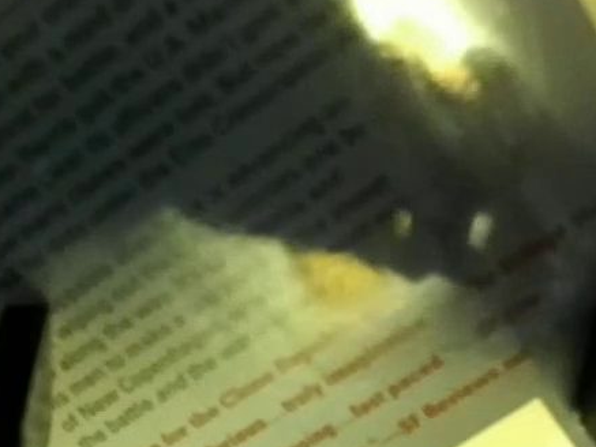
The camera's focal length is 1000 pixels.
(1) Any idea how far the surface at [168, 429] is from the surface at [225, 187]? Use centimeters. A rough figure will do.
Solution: 4 centimeters
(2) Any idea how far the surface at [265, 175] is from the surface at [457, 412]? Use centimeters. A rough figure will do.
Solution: 5 centimeters
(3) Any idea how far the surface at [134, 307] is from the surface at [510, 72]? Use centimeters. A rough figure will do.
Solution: 6 centimeters
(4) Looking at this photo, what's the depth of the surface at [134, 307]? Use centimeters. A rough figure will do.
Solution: 15 centimeters
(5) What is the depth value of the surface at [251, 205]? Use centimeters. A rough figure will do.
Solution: 15 centimeters
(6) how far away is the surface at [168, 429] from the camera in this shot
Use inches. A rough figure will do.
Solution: 6 inches
